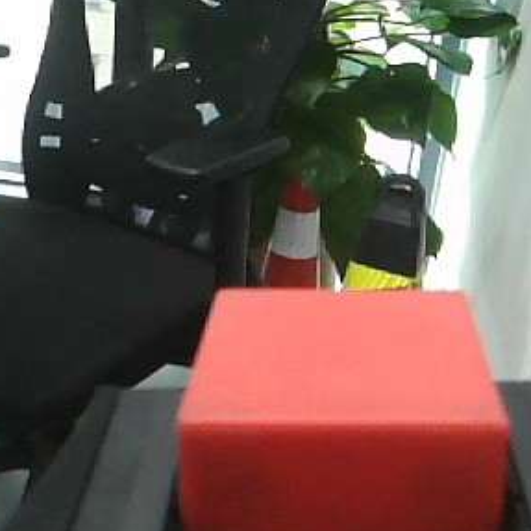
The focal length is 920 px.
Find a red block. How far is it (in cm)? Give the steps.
Pixel: (345, 422)
Edge pixels: (180, 480), (504, 480)
Span in the image = 504 − 180 = 324 px
Real span ≈ 2.9 cm
Distance = focal length × real span ÷ span in the image = 920 × 2.9 ÷ 324 = 8.2 cm
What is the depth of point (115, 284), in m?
1.229
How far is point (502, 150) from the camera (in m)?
1.775
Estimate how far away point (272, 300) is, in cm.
10.0
